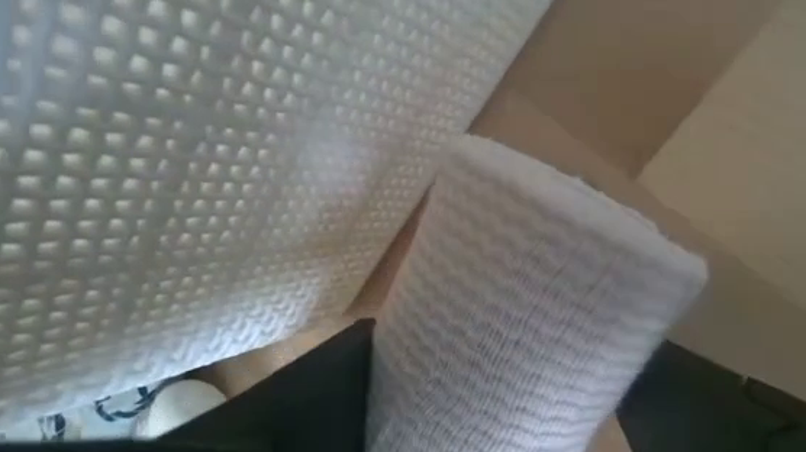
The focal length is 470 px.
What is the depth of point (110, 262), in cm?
7.8
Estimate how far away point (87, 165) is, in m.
0.066
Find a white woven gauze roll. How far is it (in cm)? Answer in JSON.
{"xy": [516, 361], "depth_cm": 7.2}
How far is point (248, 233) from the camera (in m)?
0.096
